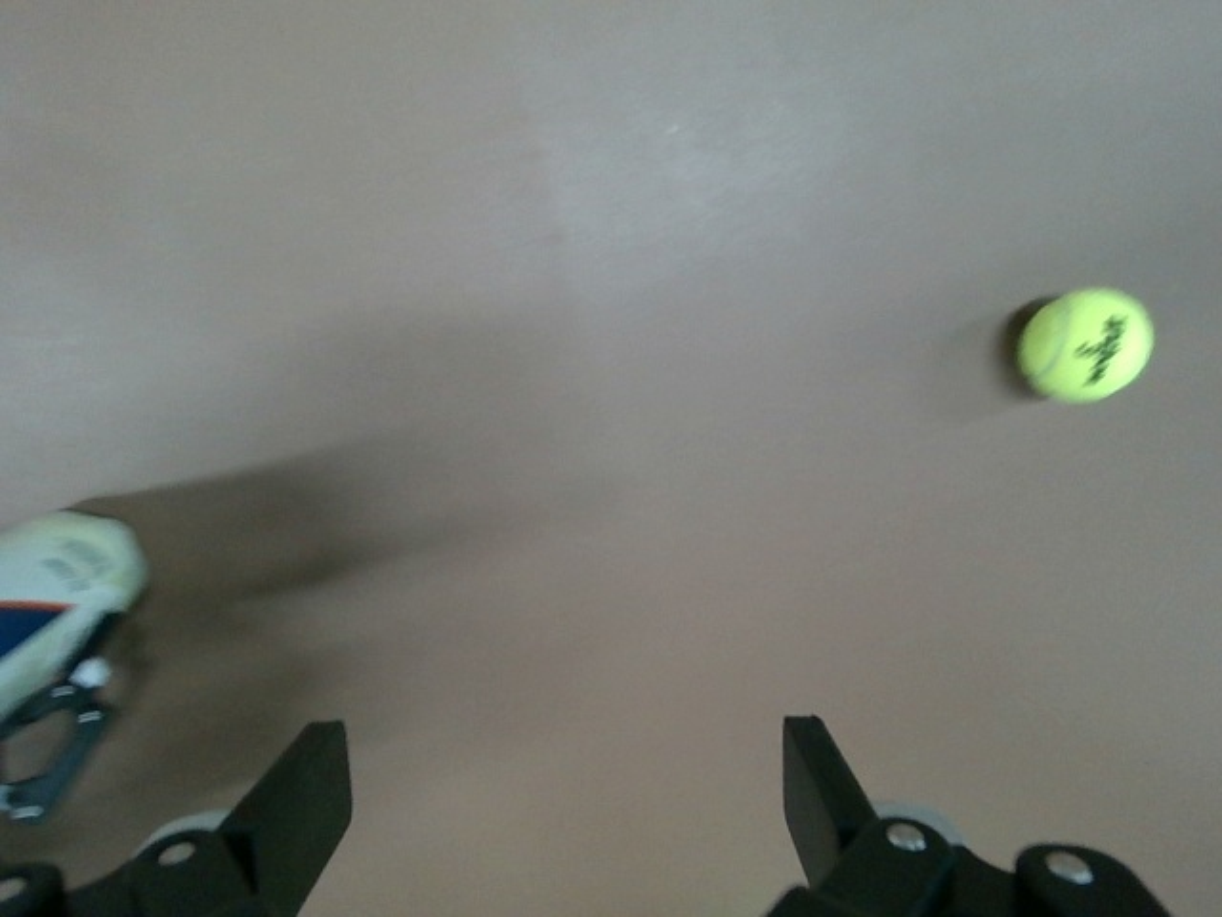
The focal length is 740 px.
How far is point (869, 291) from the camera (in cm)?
46.7
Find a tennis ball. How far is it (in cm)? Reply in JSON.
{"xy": [1083, 344], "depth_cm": 43.4}
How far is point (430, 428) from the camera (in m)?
0.454
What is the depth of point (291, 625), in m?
0.474
